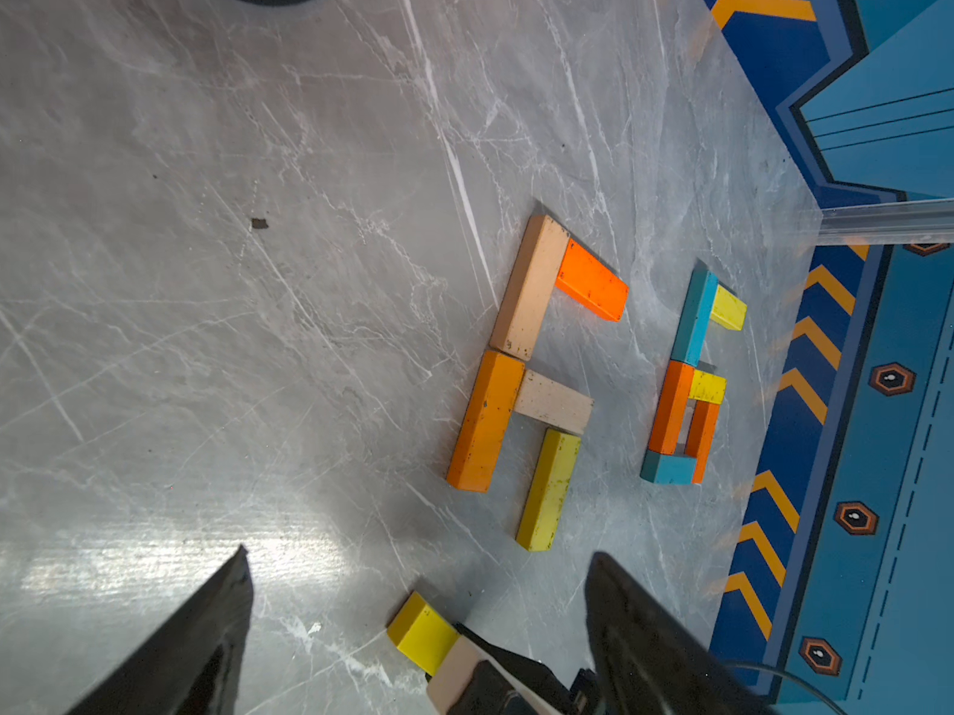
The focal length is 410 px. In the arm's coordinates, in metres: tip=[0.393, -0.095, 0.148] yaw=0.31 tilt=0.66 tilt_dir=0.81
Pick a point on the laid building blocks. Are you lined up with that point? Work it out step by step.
Laid building blocks: pixel (485, 417)
Spot straight below the gripper: (274, 418)
Error right in the picture ≈ 0.128 m
Error up in the picture ≈ -0.020 m
Picture right, in the arm's axes = (cos(yaw), sin(yaw)) = (cos(0.31), sin(0.31)) = (0.952, 0.305)
Picture up, in the arm's axes = (-sin(yaw), cos(yaw)) = (-0.305, 0.952)
Move = error right × picture right + error up × picture up = 0.128 × (0.952, 0.305) + (-0.020) × (-0.305, 0.952) = (0.128, 0.020) m
Target = tip + move = (0.393, -0.095) + (0.128, 0.020) = (0.521, -0.075) m
Distance to move = √(0.128² + 0.020²) = 0.130 m
Lined up (within 0.02 m)? 0.130 ≥ 0.02, so no
